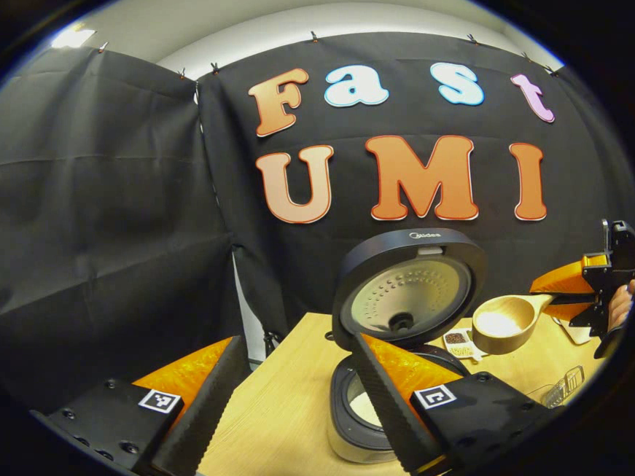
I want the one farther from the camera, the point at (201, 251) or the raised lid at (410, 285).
the point at (201, 251)
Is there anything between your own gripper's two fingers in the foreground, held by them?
No, nothing held
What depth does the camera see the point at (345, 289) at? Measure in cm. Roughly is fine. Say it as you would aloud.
twenty-eight centimetres
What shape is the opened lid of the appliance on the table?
The lid is round, with slightly flattened sides.
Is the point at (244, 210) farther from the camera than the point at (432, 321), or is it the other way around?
the point at (244, 210)
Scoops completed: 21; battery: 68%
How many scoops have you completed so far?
You have completed 21 scoops.
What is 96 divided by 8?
12
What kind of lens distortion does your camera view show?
Wide, fisheye-like curvature
